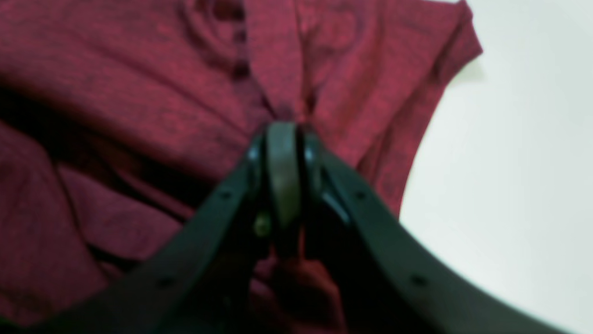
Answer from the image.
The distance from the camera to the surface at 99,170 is 13.5 cm.
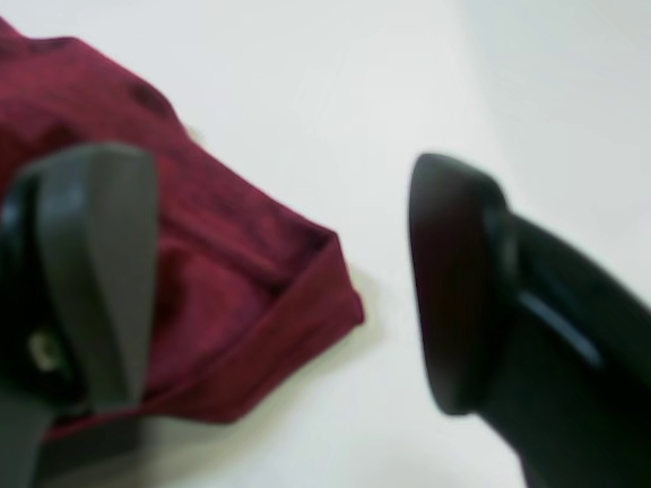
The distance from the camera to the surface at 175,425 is 17.5 cm.
